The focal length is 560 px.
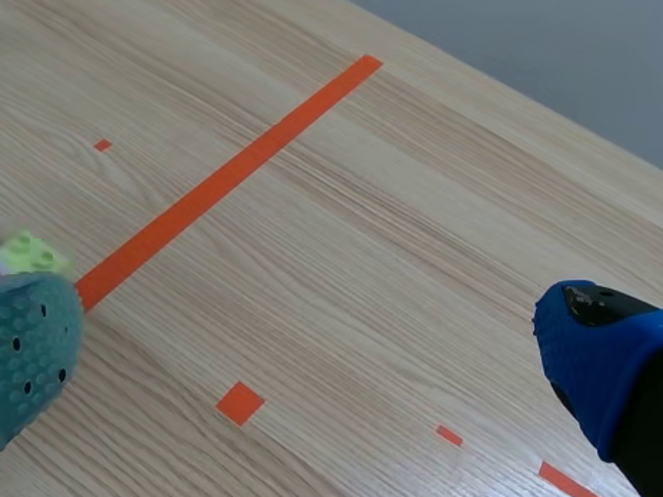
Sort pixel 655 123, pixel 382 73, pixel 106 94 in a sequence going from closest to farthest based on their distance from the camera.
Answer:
pixel 106 94
pixel 382 73
pixel 655 123

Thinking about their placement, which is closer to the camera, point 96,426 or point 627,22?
point 96,426

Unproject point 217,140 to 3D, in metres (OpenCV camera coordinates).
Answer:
(-0.084, -0.080, 0.428)

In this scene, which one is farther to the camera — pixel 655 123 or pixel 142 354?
pixel 655 123

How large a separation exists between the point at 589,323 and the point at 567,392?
14 mm

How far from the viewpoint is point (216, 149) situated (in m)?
0.422

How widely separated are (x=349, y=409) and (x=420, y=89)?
0.308 m

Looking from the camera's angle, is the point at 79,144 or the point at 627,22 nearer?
the point at 79,144

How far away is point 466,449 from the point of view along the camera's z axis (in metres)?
0.314

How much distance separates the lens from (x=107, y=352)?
0.317m

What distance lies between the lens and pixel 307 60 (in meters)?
0.502

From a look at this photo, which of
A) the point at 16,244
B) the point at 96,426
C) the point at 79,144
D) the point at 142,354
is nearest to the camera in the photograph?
the point at 96,426

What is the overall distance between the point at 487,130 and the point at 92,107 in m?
0.318

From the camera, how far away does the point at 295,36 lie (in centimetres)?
51.9

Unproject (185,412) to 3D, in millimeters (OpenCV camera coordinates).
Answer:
(-80, 89, 304)

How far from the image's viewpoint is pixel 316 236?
1.274 feet

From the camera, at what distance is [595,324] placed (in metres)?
0.093

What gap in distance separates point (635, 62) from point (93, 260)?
1.182 meters

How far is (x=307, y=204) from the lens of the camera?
0.404 meters

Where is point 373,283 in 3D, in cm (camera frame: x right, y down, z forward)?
(2.8, 2.4, 37.2)

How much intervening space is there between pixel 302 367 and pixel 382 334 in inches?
2.20

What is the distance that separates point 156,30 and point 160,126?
0.384 feet

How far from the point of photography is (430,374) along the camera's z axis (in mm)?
339
